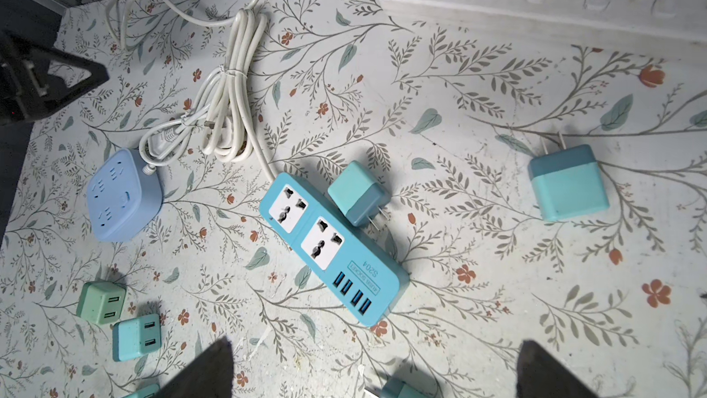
Question: In a horizontally flipped copy of this photo, is the teal plug at (x=568, y=186) to the right or left of the spare plug at (x=357, y=192)?
Answer: Left

Question: If a vertical line swept across the image from right to left, which would it hit last: the teal plug at (x=568, y=186) or the spare plug at (x=357, y=192)?
Answer: The spare plug

